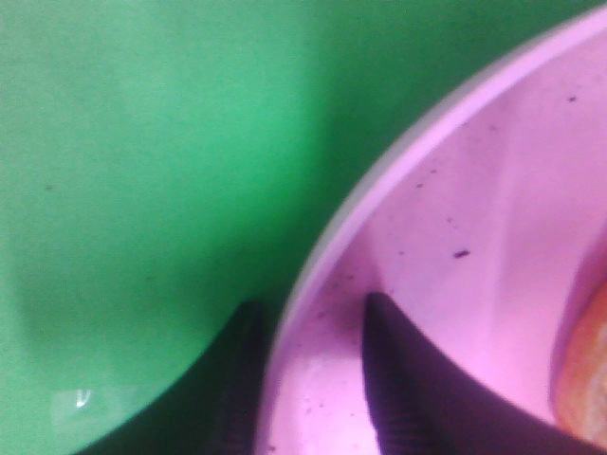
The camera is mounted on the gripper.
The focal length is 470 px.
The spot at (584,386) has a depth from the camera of 4.8 inches.
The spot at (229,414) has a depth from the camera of 3.1 inches.
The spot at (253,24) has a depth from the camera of 3.7 inches.
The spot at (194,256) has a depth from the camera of 4.2 inches.
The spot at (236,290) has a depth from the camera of 4.4 inches.
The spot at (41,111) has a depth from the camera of 3.6 inches.
